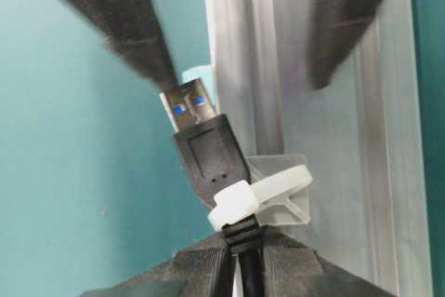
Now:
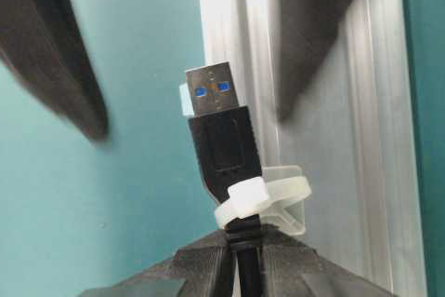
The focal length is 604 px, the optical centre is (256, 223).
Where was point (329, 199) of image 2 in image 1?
[334, 189]
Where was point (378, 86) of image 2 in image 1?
[385, 74]
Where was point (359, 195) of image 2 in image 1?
[364, 185]
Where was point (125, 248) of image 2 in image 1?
[126, 238]
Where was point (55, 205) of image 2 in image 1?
[55, 194]
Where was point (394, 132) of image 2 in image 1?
[400, 121]
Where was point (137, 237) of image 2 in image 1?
[138, 227]
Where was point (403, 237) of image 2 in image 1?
[409, 228]
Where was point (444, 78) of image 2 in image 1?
out of view
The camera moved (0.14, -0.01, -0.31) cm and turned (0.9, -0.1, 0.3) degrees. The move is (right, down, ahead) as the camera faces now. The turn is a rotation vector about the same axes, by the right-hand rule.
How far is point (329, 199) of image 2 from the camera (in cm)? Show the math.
Match in image 1: (334, 189)
Lens distortion: small
Without the rotation = (334, 189) rotated by (-0.9, 0.1, -0.3) degrees = (335, 198)
Disparity in x = 335 - 329 = 6 px, too small to triangulate
Depth by eye ≈ 19.1 cm
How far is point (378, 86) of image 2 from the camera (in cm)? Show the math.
Match in image 1: (385, 74)
Lens distortion: small
Without the rotation = (385, 74) rotated by (-0.9, 0.1, -0.3) degrees = (385, 83)
Disparity in x = 385 - 378 = 7 px, too small to triangulate
Depth by eye ≈ 19.2 cm
